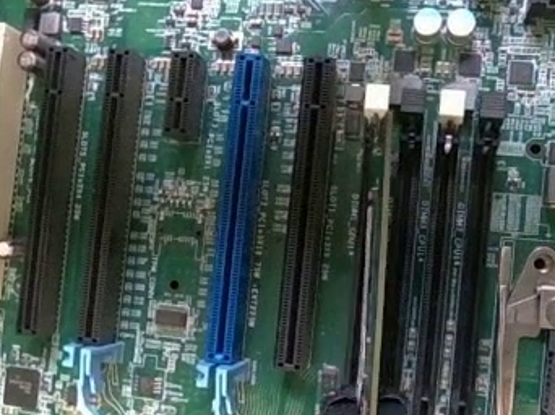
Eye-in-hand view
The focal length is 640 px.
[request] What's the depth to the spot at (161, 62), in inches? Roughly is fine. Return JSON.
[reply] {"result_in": 8}
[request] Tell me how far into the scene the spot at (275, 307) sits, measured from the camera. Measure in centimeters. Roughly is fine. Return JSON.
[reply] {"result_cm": 19}
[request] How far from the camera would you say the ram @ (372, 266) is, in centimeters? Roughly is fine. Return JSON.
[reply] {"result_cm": 18}
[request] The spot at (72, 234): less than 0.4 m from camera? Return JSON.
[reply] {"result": true}
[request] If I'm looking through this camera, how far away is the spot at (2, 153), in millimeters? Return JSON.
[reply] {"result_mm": 203}
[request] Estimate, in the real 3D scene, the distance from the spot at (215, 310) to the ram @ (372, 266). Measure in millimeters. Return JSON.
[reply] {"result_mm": 47}
